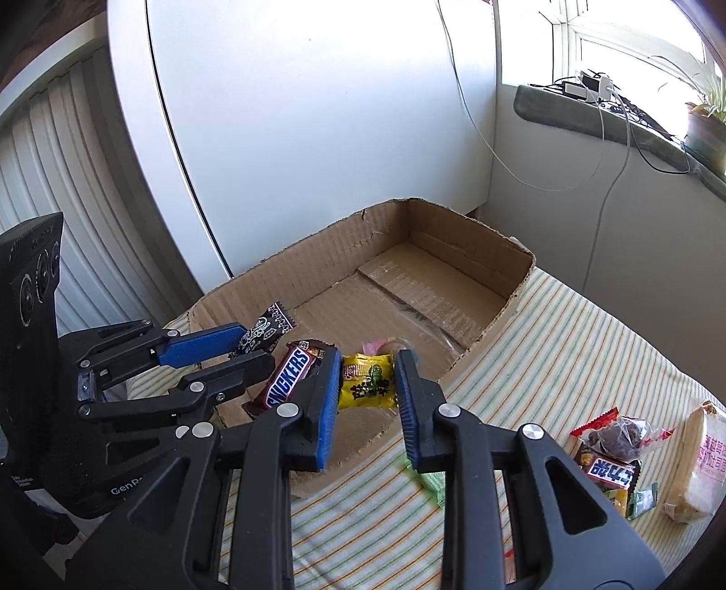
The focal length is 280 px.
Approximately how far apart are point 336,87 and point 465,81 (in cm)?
29.0

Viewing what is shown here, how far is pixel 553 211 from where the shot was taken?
508 millimetres

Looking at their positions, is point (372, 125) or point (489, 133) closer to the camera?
point (372, 125)

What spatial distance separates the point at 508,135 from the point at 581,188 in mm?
203

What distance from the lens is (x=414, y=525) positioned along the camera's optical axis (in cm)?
12.8

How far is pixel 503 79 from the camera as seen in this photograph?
17.20 inches

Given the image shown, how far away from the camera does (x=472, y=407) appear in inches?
7.36

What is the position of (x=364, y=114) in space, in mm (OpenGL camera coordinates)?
(-1, 230, -324)

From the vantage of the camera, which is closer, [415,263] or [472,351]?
[472,351]

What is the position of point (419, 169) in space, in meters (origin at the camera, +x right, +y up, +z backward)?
(0.094, 0.203, -0.447)

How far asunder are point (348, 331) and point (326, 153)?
0.225 meters

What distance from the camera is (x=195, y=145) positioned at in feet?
0.711

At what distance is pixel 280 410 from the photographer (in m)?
0.077

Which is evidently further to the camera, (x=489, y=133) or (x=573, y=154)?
(x=489, y=133)

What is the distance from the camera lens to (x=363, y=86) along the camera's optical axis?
297 mm

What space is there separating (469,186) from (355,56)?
40.6 cm

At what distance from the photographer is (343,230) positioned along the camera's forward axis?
278 millimetres
